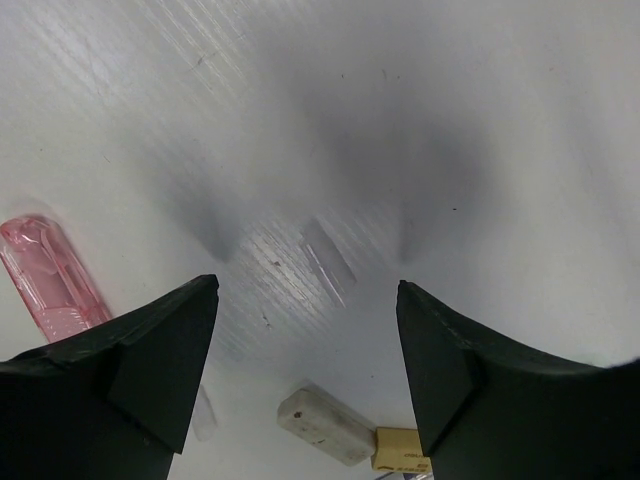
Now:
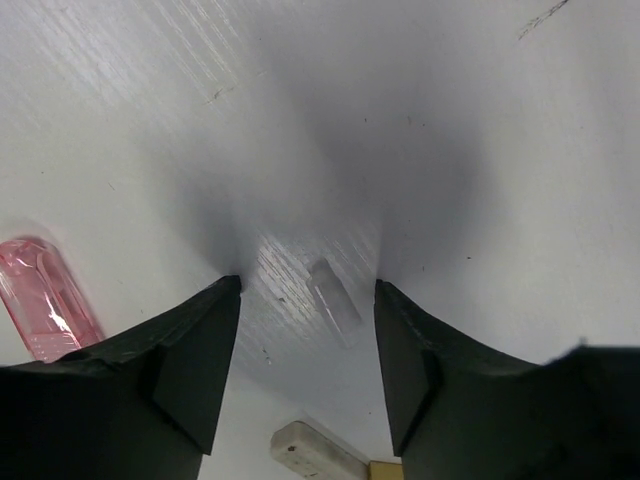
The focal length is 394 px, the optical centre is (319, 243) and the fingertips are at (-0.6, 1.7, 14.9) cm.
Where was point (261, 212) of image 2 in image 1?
[251, 182]
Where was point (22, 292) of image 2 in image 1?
[29, 267]
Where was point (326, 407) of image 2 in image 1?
[329, 373]
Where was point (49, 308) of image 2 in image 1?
[56, 283]
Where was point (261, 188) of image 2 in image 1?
[249, 154]
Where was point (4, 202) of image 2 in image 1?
[7, 182]
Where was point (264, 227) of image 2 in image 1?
[255, 195]
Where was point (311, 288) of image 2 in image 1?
[303, 247]
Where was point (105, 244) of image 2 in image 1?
[104, 218]
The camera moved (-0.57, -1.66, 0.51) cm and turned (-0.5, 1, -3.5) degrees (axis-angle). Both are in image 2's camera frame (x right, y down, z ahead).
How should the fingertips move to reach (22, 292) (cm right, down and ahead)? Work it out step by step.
Match in image 1: (29, 267)
Lens distortion: small
With the camera's turn undone = (29, 267) rotated by (0.5, -1, 3.5) degrees = (18, 246)
Shift in y = 246 - 292 = -46 px
Pixels from centre = 246 - 243 = 3 px
Depth = (focal length × move down - pixels from centre × move ahead) / shift = (394 × (-1.66) - 3 × 0.51) / (-46) = (-654.04 - 1.53) / (-46) = -655.57 / (-46) = 14.3 cm
Right of the camera ≈ -11.0 cm
Down from the camera ≈ 1.8 cm
From the fingertips = (right, down, depth) - fingertips = (-11.0, 1.8, 14.3) - (-0.6, 1.7, 14.9) = (-10.4, 0.1, -0.6) cm
Would the fingertips close on that exact spot? no
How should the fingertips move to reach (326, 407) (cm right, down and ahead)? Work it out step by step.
Match in image 1: (329, 373)
Lens distortion: small
With the camera's turn undone = (329, 373) rotated by (0.5, -1, 3.5) degrees = (314, 369)
Shift in y = 369 - 407 = -38 px
Pixels from centre = 369 - 243 = 126 px
Depth = (focal length × move down - pixels from centre × move ahead) / shift = (394 × (-1.66) - 126 × 0.51) / (-38) = (-654.04 - 64.26) / (-38) = -718.3 / (-38) = 18.9 cm
Right of the camera = (x - centre x) × depth / focal length = (326 - 319) × 18.9 / 394 = 0.3 cm
Down from the camera = (y - centre y) × depth / focal length = (407 - 243) × 18.9 / 394 = 7.9 cm
From the fingertips = (right, down, depth) - fingertips = (0.3, 7.9, 18.9) - (-0.6, 1.7, 14.9) = (0.9, 6.2, 4.0) cm
Would the fingertips close on that exact spot? no
